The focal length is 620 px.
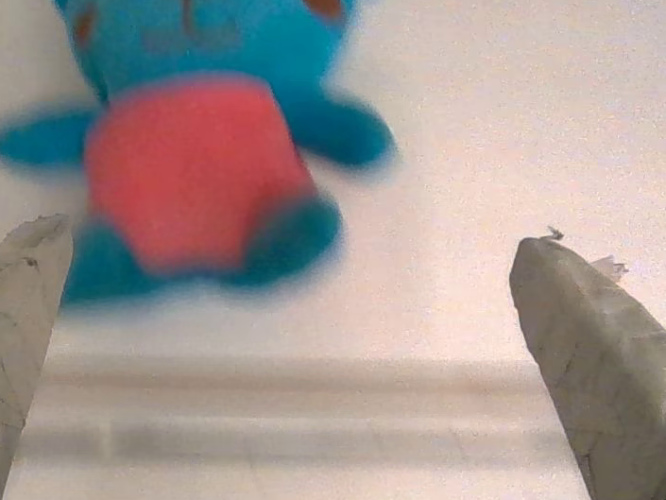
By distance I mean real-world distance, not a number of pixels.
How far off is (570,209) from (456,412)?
11.3cm

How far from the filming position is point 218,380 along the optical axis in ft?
0.834

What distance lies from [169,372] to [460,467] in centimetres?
13.2

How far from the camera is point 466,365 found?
28.0 centimetres

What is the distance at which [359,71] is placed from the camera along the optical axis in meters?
0.307

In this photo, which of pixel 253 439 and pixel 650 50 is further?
pixel 650 50

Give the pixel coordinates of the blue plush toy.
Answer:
(207,110)

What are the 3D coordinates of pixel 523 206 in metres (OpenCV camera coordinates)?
(0.088, -0.020, 0.307)

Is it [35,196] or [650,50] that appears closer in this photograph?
[35,196]

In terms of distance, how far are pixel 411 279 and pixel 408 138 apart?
0.069 metres

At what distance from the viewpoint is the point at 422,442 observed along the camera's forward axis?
27.1cm

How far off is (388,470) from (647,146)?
0.678 feet

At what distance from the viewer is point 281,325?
0.867 feet

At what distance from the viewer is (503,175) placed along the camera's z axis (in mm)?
310

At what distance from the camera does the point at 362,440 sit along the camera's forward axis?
26.5 cm

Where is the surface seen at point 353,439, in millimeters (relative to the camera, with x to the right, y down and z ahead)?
(8, 81, 265)

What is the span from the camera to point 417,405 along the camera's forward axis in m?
0.273
